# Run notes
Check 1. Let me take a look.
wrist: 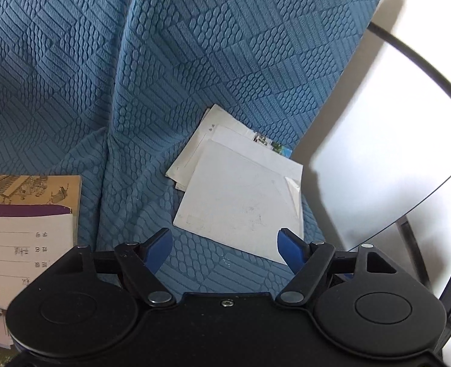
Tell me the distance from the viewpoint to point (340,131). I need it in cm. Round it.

46

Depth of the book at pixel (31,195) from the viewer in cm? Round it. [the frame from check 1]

21

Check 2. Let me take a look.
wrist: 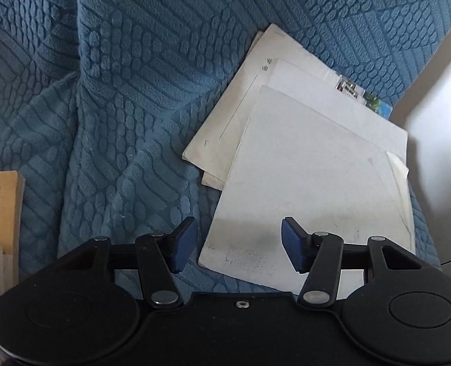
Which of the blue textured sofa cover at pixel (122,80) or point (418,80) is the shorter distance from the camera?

blue textured sofa cover at pixel (122,80)

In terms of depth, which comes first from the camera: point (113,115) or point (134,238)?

point (134,238)

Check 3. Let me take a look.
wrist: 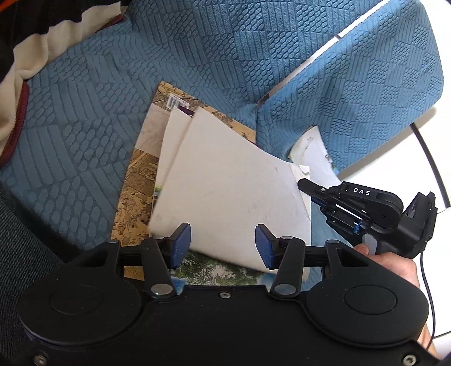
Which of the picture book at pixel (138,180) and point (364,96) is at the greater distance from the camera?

point (364,96)

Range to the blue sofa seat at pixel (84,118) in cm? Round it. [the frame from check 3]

19

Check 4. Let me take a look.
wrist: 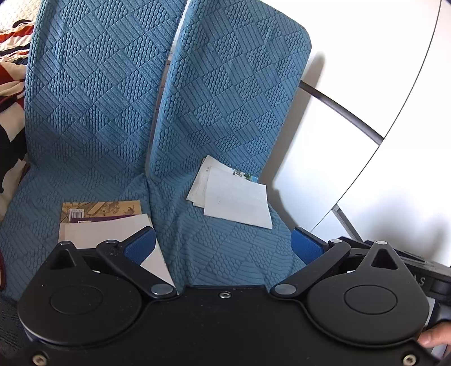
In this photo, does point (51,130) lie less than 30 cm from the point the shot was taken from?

No.

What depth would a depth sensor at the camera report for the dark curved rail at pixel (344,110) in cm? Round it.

52

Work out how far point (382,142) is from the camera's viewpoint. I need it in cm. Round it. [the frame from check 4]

42

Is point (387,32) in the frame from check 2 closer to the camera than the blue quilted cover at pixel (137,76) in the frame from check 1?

Yes.

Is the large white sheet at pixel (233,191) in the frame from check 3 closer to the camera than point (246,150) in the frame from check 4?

Yes.

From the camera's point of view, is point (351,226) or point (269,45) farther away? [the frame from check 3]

point (269,45)

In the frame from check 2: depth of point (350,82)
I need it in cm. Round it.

25

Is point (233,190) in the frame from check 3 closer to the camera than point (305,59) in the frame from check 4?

Yes.

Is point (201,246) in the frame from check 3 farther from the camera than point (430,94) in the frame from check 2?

No.

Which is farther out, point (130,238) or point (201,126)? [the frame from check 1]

point (201,126)

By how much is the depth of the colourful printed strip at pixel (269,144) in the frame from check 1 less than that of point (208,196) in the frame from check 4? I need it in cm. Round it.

13

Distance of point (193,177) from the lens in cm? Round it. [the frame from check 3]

20

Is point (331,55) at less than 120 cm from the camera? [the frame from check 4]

Yes.

